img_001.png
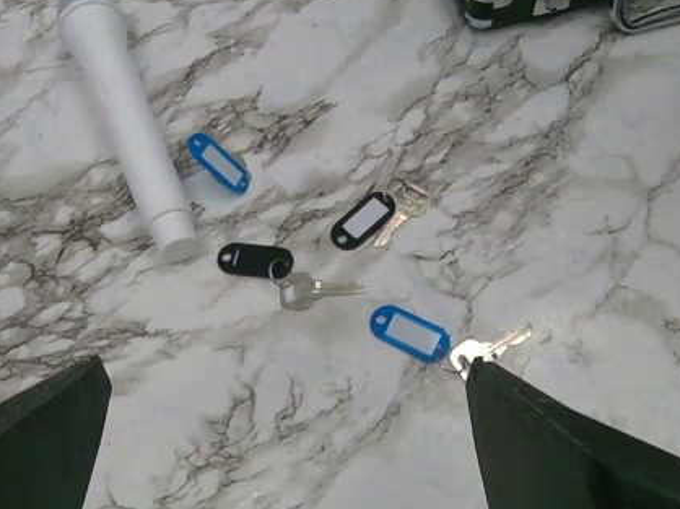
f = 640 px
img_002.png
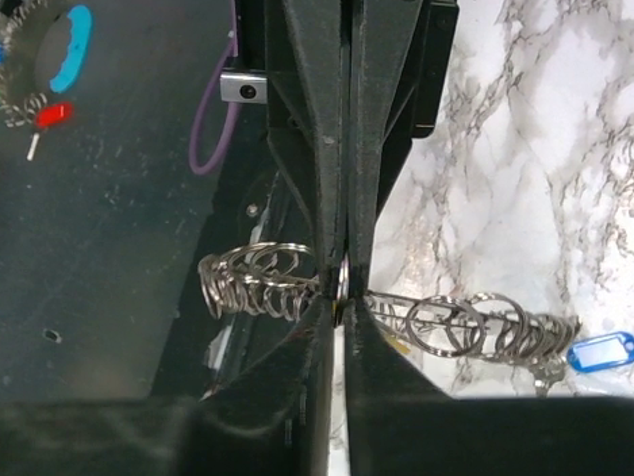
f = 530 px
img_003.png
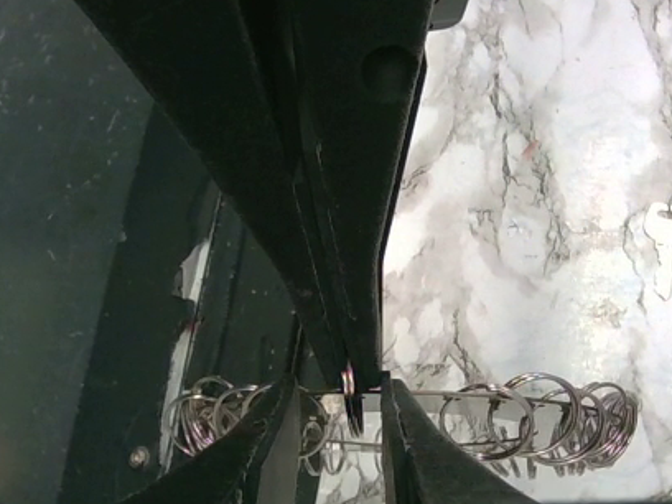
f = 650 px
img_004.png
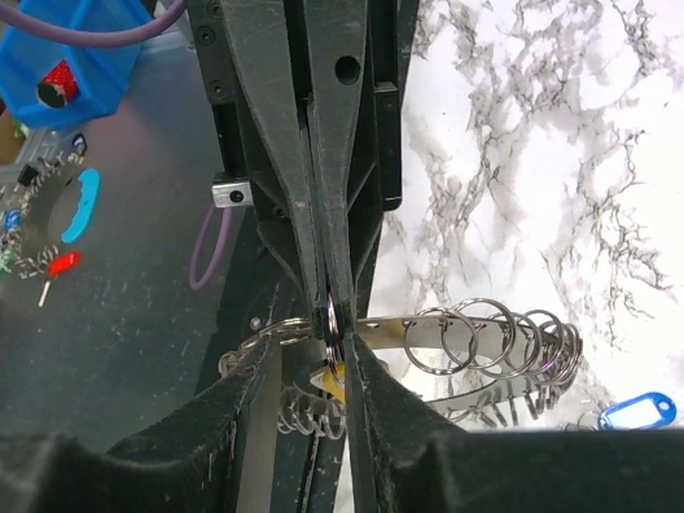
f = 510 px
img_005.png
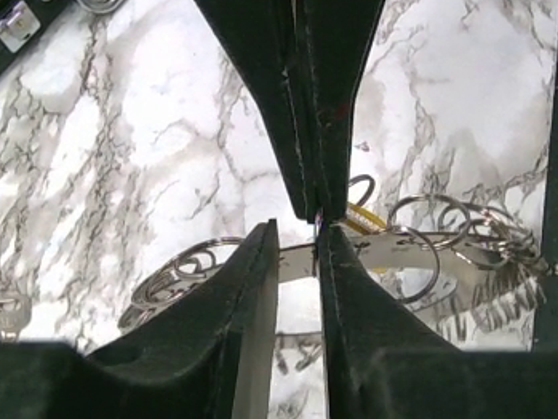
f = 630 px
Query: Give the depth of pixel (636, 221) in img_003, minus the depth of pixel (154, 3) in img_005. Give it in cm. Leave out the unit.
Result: -10.1
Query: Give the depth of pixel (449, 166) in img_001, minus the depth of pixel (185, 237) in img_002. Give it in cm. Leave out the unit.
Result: -8.9
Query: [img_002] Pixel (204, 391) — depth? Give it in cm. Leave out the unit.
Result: 46.8
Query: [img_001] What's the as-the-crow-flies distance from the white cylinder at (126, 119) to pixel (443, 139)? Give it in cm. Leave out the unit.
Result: 21.2
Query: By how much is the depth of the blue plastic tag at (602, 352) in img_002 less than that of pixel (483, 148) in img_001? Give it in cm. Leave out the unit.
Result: 8.3
